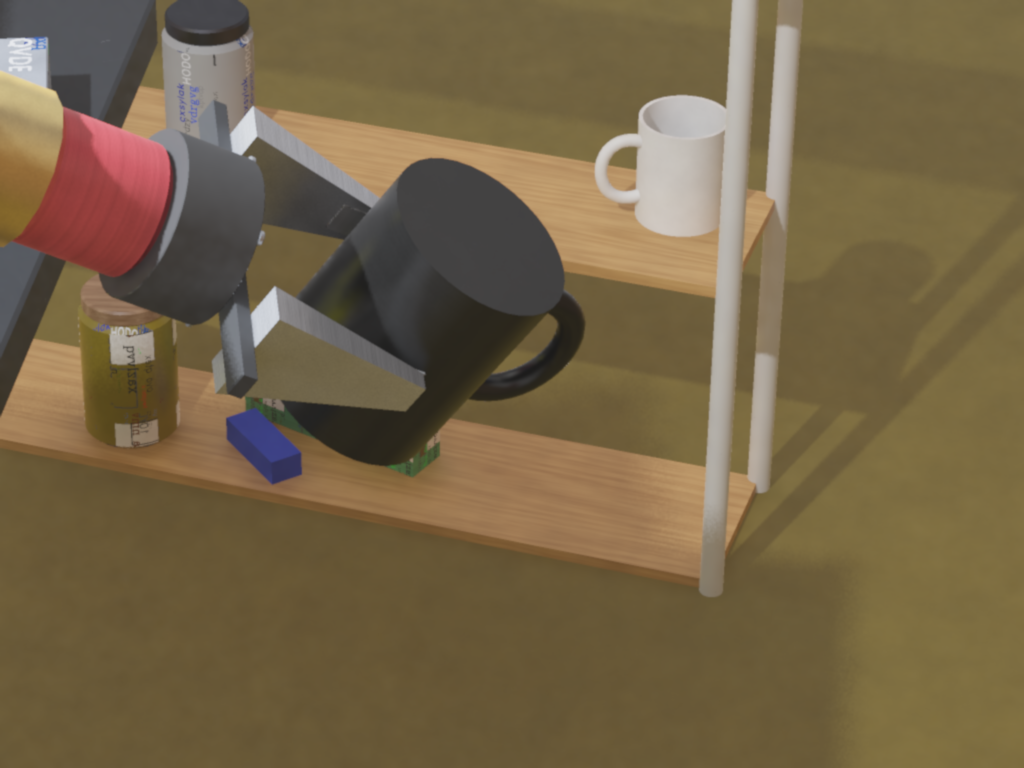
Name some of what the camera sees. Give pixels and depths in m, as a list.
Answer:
- mug (441, 304): 1.097 m

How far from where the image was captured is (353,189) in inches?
45.26

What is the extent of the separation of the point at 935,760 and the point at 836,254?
0.77 meters

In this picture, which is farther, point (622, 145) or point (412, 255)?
point (622, 145)

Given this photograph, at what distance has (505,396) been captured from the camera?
1.19 meters

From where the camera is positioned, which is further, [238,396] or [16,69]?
[16,69]

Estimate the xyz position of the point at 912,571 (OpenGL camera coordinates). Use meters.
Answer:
(0.336, -0.157, -2.837)

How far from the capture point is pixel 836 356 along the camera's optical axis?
3.12 meters

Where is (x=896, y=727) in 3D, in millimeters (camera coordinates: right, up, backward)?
(303, -270, -2663)

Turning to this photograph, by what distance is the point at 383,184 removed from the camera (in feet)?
9.13

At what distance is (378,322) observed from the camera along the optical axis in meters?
1.11

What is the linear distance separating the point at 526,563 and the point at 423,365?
1.73 meters

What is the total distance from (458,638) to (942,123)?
3.315 ft

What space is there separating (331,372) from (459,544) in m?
1.77

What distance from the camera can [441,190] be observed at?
112.3 centimetres

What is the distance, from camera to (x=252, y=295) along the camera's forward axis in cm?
319.1

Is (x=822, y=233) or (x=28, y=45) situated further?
(x=822, y=233)

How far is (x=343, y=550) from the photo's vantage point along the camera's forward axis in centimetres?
285.0
